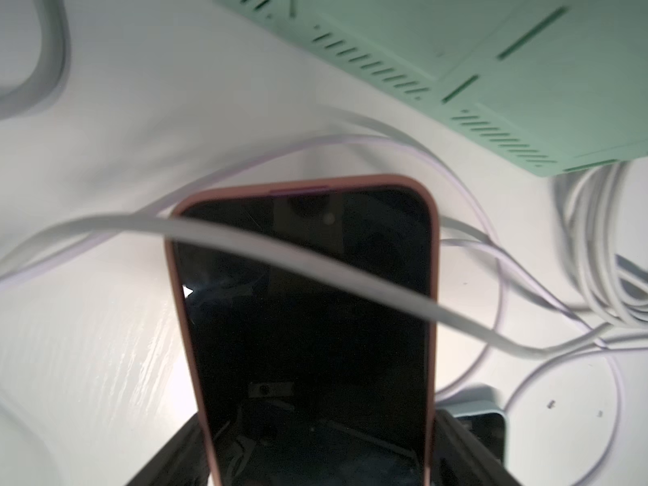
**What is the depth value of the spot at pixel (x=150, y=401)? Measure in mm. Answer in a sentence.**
The spot at pixel (x=150, y=401) is at a depth of 142 mm.

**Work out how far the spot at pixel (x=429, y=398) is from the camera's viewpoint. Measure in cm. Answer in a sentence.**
The spot at pixel (x=429, y=398) lies at roughly 8.1 cm from the camera.

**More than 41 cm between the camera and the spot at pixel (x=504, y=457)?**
no

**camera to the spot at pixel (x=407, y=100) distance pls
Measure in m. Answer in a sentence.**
The spot at pixel (x=407, y=100) lies at roughly 0.145 m from the camera.

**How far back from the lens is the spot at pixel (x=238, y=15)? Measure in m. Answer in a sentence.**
From the viewpoint of this photo, the spot at pixel (x=238, y=15) is 0.137 m away.

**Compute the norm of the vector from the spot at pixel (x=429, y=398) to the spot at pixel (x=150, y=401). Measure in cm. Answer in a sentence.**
The distance from the spot at pixel (x=429, y=398) to the spot at pixel (x=150, y=401) is 14.5 cm.

